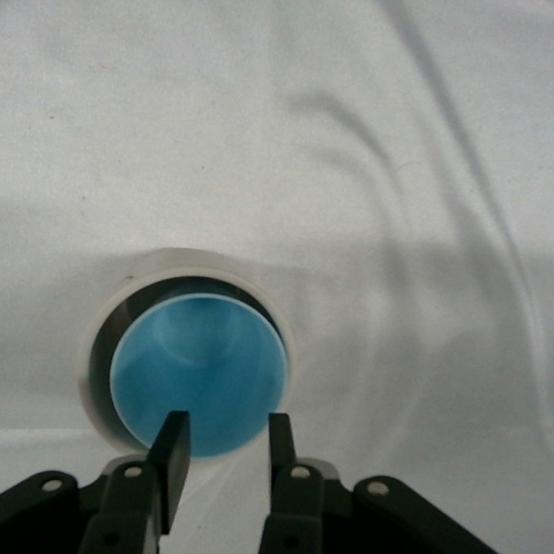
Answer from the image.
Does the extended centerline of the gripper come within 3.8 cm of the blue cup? yes
